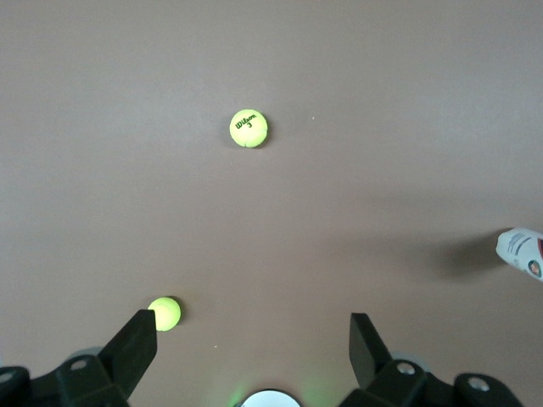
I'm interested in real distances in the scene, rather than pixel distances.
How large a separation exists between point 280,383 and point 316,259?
1.001ft

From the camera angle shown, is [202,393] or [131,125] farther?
[202,393]

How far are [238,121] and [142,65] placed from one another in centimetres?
23.2

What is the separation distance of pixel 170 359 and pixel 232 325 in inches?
6.74

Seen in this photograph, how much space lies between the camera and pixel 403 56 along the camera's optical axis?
599mm

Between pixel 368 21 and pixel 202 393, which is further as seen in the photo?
pixel 202 393

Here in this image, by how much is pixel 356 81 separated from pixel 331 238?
1.004 ft

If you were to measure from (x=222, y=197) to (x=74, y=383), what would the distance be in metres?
0.576

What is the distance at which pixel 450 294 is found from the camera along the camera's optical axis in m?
0.673

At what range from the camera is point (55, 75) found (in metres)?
0.647

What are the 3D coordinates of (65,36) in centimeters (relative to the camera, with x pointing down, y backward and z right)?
(-33.2, -63.2, -40.4)

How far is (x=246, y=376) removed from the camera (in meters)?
0.738

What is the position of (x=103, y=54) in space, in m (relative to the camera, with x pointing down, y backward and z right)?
(-0.297, -0.633, -0.331)

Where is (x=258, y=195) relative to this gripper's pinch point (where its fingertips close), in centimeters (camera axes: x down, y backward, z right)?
(-8.6, -49.8, -2.1)

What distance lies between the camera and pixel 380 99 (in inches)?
24.22

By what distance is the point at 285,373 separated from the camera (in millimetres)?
729

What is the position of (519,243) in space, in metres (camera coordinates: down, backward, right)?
(0.065, -0.580, 0.437)

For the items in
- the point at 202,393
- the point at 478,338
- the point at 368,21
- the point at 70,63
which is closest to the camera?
the point at 368,21

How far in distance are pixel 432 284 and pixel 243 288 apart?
1.286ft

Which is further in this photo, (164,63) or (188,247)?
(188,247)

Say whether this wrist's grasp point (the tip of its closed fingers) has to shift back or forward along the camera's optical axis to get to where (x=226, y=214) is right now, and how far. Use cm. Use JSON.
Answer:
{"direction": "forward", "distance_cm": 51.0}

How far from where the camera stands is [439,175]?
24.91 inches

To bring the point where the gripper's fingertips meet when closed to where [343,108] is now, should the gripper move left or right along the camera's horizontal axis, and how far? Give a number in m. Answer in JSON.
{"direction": "right", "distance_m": 0.141}

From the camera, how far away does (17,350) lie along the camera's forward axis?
765 millimetres

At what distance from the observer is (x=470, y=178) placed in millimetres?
630

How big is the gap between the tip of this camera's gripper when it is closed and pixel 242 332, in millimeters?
597

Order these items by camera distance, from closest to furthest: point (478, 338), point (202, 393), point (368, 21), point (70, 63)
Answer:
point (368, 21) → point (70, 63) → point (478, 338) → point (202, 393)
